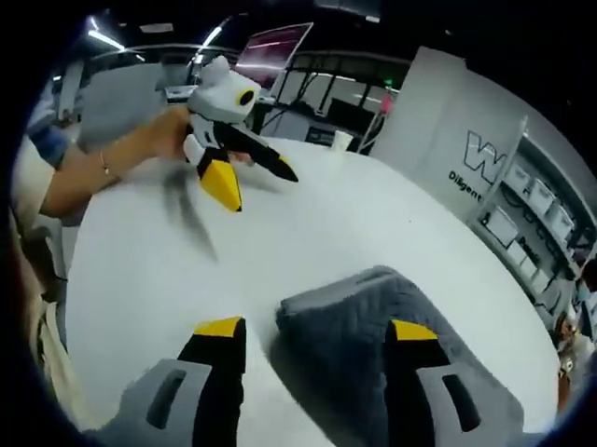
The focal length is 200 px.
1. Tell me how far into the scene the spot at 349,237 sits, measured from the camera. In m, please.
0.29
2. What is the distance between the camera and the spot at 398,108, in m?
2.04
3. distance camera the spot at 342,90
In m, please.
3.10
